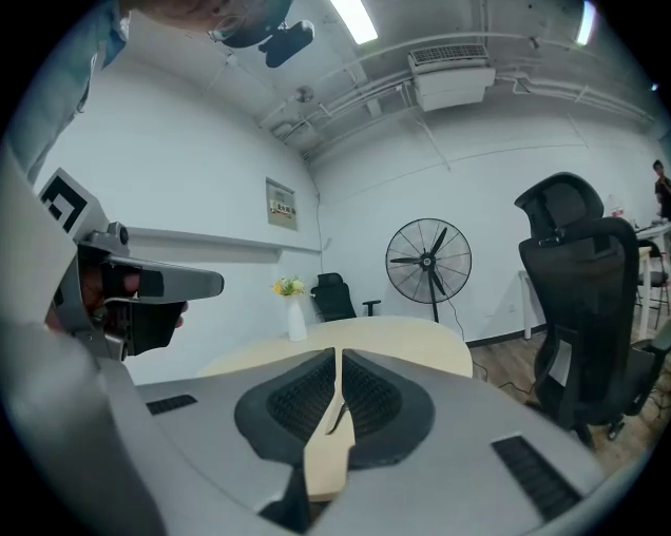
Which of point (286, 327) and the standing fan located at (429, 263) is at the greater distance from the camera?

point (286, 327)

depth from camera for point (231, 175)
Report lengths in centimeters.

115.1

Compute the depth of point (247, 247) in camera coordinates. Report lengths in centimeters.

138.8

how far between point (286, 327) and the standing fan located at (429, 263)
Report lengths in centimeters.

155.8

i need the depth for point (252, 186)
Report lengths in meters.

1.350

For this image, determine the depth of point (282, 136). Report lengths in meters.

1.782

